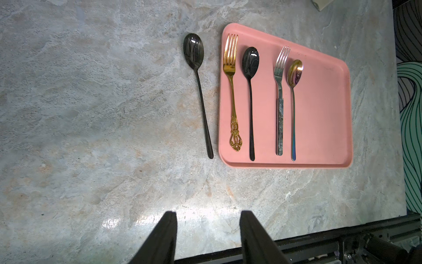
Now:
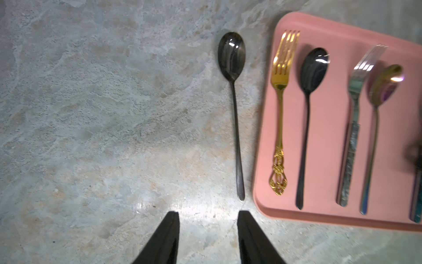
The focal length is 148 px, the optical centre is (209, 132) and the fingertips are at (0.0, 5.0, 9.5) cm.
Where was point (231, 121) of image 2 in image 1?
[197, 99]
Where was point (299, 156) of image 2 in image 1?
[249, 123]
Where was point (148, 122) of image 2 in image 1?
[131, 101]
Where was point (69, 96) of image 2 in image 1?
[54, 80]
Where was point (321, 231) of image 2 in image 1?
[269, 176]
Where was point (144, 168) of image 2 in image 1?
[129, 139]
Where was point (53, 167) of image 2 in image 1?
[39, 143]
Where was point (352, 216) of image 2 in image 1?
[287, 163]
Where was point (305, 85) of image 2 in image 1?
[246, 73]
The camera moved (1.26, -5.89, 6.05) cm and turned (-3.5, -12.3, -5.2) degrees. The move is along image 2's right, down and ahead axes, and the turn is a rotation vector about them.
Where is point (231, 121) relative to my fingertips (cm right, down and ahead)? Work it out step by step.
Match in image 1: (197, 99)
Lens distortion: small
With the camera's turn undone = (197, 99) rotated by (3.5, 12.3, 5.2) degrees = (232, 90)
Parallax in y = 90 − 121 = -31 px
Pixels from centre = 90 − 132 = -42 px
Depth = (focal length × move down − pixels from centre × move ahead) ÷ parallax = (148 × (-5.89) − (-42) × 6.05) ÷ (-31) = (-871.72 − (-254.1)) ÷ (-31) = -617.62 ÷ (-31) = 19.9 cm
Right of the camera = (x − centre x) × depth ÷ focal length = (231 − 209) × 19.9 ÷ 148 = 3.0 cm
Down from the camera = (y − centre y) × depth ÷ focal length = (121 − 132) × 19.9 ÷ 148 = -1.5 cm
From the fingertips = (right, down, depth) − fingertips = (3.0, -1.5, 19.9) − (0.0, 5.0, 9.5) = (3.0, -6.5, 10.4) cm
If I closed now, would that point be between the fingertips? no
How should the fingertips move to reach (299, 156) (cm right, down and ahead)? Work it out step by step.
Match in image 1: (249, 123)
Lens distortion: small
With the camera's turn undone = (249, 123) rotated by (3.5, 12.3, 5.2) degrees = (287, 118)
Parallax in y = 118 − 156 = -38 px
Pixels from centre = 118 − 132 = -14 px
Depth = (focal length × move down − pixels from centre × move ahead) ÷ parallax = (148 × (-5.89) − (-14) × 6.05) ÷ (-38) = (-871.72 − (-84.7)) ÷ (-38) = -787.02 ÷ (-38) = 20.7 cm
Right of the camera ≈ 12.8 cm
Down from the camera ≈ 3.2 cm
From the fingertips = (right, down, depth) − fingertips = (12.8, 3.2, 20.7) − (0.0, 5.0, 9.5) = (12.8, -1.8, 11.2) cm
If I closed now, would that point be between the fingertips? no
